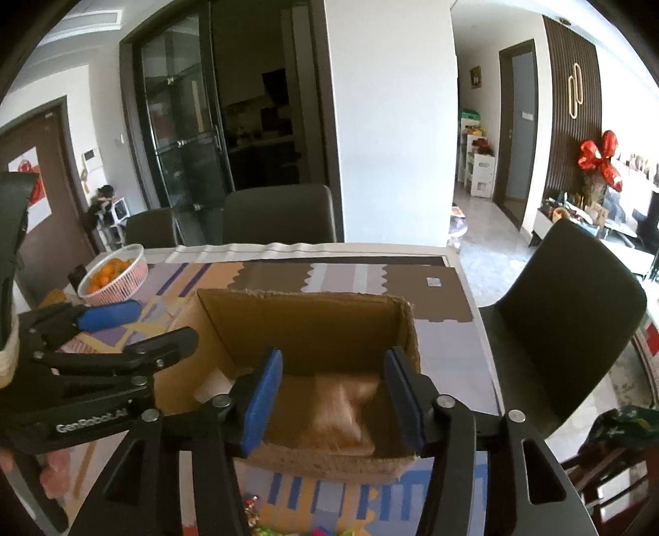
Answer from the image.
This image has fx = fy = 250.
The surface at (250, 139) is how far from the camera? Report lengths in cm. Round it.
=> 308 cm
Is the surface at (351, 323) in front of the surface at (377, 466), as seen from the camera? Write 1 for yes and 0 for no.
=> 0
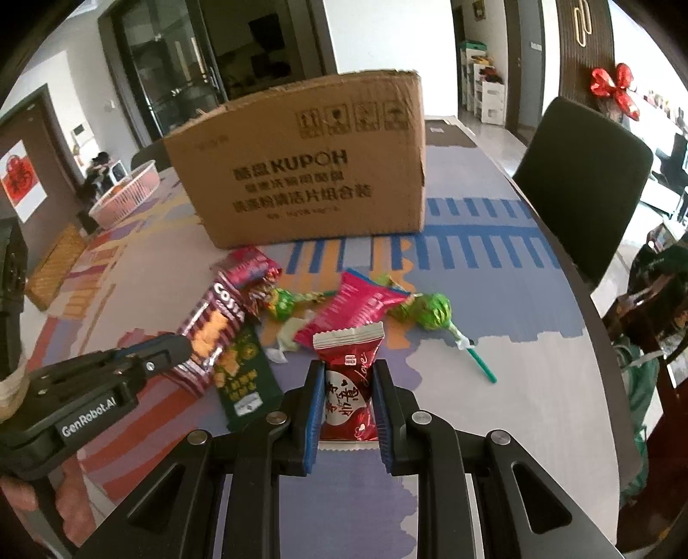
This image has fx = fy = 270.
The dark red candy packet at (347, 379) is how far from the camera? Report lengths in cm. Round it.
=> 11 cm
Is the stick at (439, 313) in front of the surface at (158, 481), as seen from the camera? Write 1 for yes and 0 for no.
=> 0
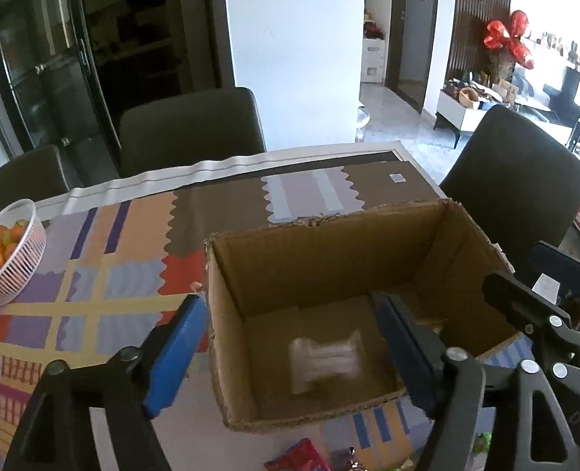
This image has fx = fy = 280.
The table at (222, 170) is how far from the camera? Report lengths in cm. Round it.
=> 54 cm
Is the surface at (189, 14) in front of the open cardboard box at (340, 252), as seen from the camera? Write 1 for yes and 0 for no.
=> 0
